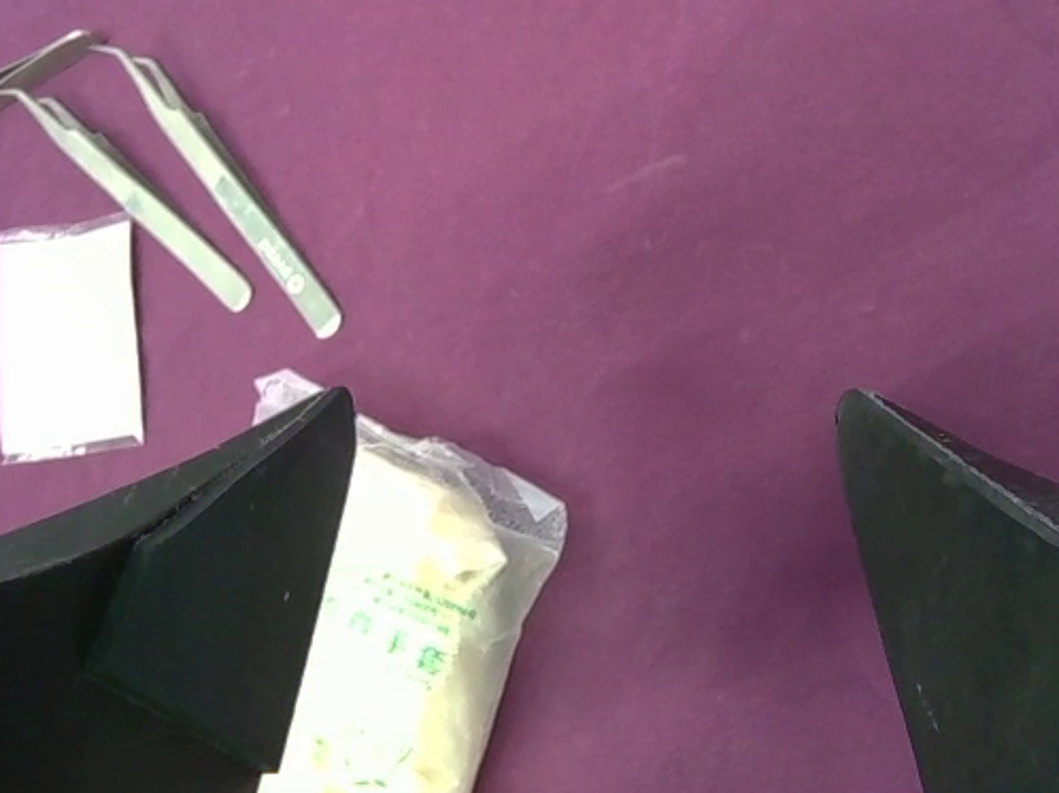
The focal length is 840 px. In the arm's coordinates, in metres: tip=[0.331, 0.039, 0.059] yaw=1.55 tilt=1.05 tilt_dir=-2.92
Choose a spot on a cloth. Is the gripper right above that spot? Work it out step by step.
Cloth: at (673, 115)
Where the gripper would land: (668, 413)
Error right in the image ≈ 0.003 m
Error up in the image ≈ 0.068 m
Image right, in the arm's axes = (cos(yaw), sin(yaw)) = (cos(1.55), sin(1.55)) = (0.021, 1.000)
Image up, in the arm's axes = (-sin(yaw), cos(yaw)) = (-1.000, 0.021)
Move = error right * image right + error up * image up = 0.003 * (0.021, 1.000) + 0.068 * (-1.000, 0.021) = (-0.068, 0.004) m
Target = tip + move = (0.331, 0.039) + (-0.068, 0.004) = (0.263, 0.043) m
Distance to move = sqrt((-0.068)^2 + 0.004^2) = 0.068 m
Lined up (within 0.02 m)? 0.068 >= 0.02, so no
